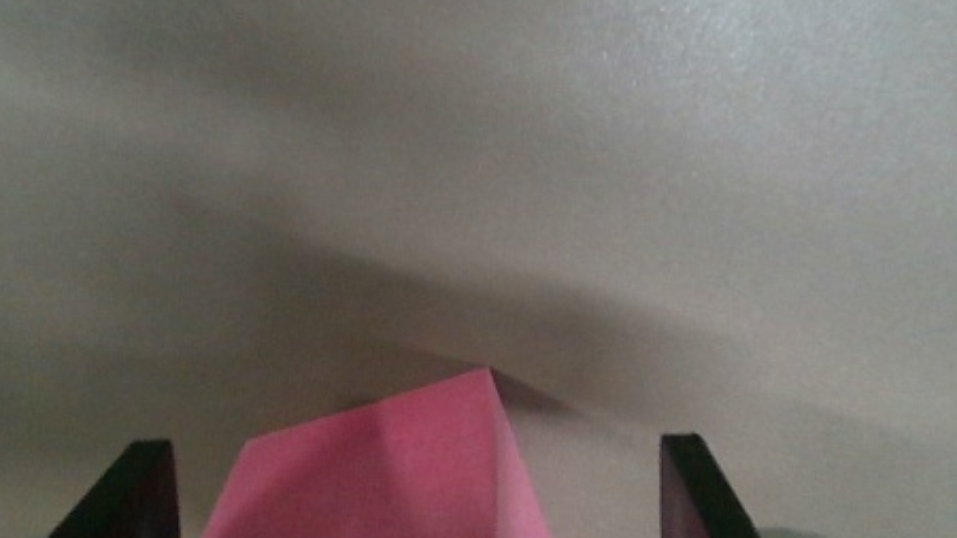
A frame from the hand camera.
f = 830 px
Measure how far the pinkish-red block at (385, 536) is from the gripper's fingertips. Answer in centimeters. No need to be exact.
3 centimeters
